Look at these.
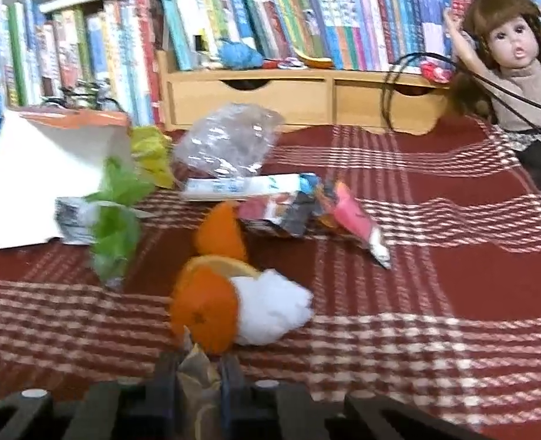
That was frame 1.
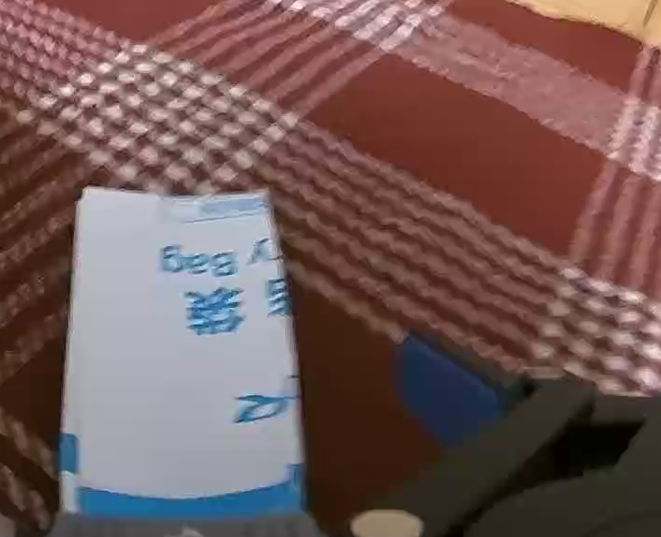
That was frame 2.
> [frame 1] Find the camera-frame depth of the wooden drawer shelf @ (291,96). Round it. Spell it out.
Twenty-five inches
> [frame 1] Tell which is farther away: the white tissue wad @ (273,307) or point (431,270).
Point (431,270)
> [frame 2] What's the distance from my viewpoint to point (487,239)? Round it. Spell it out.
Ten inches
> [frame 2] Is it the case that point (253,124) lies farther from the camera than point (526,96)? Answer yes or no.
No
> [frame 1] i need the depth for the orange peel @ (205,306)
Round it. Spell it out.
Eight inches
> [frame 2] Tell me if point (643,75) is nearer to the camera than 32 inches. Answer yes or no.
Yes
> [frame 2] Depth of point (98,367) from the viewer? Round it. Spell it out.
Seven inches
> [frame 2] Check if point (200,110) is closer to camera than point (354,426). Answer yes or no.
No
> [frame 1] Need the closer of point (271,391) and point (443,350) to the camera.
Point (271,391)
